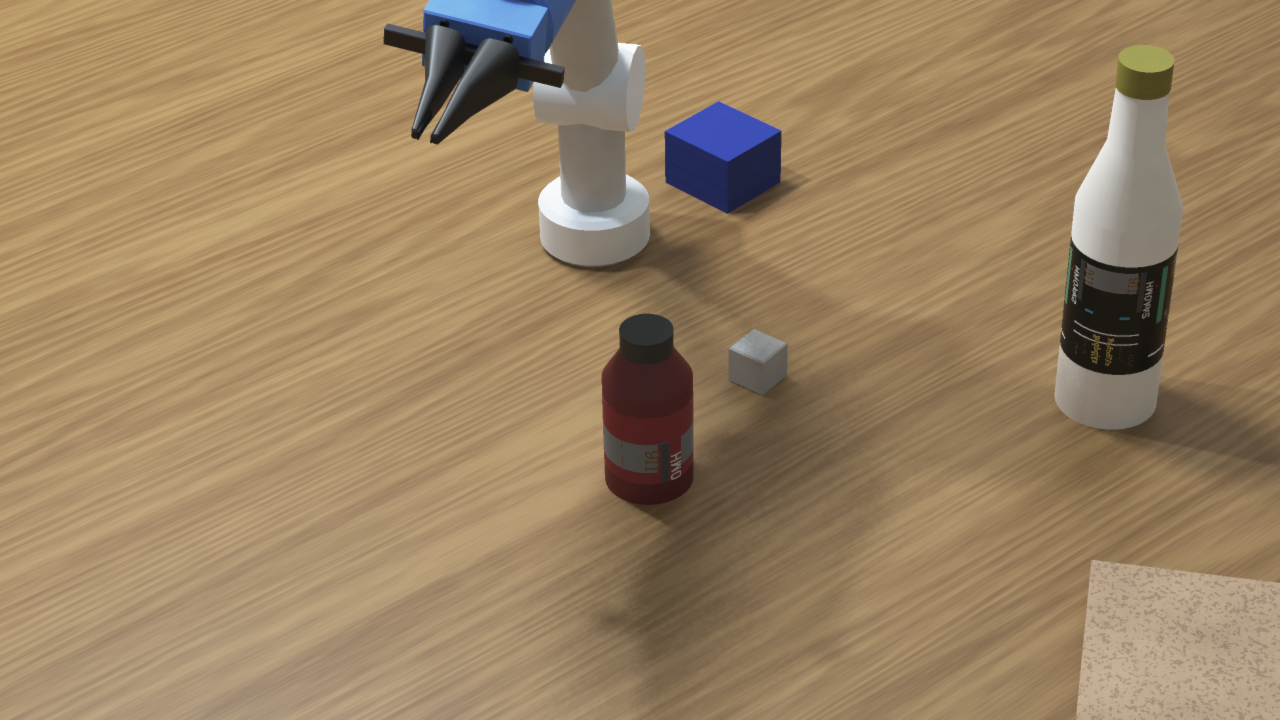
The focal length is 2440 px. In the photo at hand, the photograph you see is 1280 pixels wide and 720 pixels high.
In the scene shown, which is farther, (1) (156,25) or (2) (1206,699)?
(1) (156,25)

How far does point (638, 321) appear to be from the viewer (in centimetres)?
134.9

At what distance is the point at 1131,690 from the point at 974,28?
0.722m

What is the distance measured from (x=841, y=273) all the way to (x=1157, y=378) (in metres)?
0.231

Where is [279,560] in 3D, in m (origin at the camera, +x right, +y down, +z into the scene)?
(-0.199, 0.111, 1.352)

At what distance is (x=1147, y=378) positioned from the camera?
141.7cm

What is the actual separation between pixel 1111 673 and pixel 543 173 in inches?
23.61

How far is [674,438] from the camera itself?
4.467ft

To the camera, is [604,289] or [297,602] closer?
[297,602]

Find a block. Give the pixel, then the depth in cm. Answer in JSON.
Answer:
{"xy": [758, 361], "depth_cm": 145.1}

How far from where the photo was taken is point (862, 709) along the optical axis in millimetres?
1251

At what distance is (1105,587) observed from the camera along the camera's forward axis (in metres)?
1.292

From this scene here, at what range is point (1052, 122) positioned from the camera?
1.711m

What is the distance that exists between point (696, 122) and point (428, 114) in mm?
469

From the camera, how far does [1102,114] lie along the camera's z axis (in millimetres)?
1719

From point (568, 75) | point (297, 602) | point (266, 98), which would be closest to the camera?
point (297, 602)

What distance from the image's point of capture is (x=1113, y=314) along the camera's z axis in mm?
1384

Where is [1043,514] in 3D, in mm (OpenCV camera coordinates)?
(226, 87, 1372)
